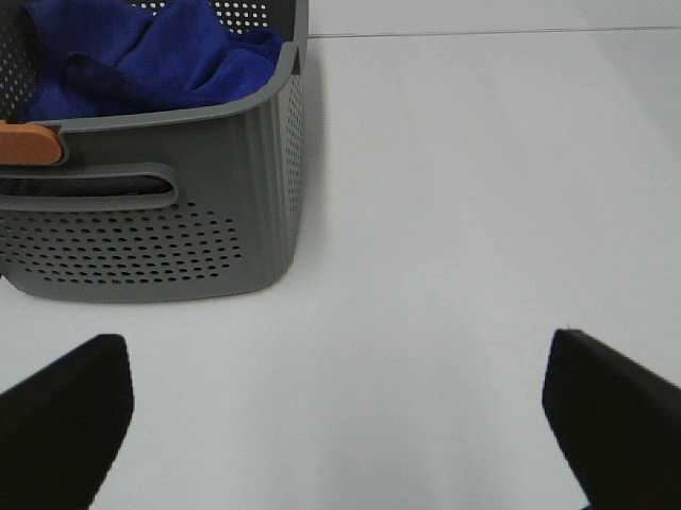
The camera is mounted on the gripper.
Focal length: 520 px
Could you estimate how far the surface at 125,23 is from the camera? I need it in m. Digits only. 0.510
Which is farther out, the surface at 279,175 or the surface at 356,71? surface at 356,71
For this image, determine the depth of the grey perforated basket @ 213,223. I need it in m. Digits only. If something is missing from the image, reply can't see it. 0.354
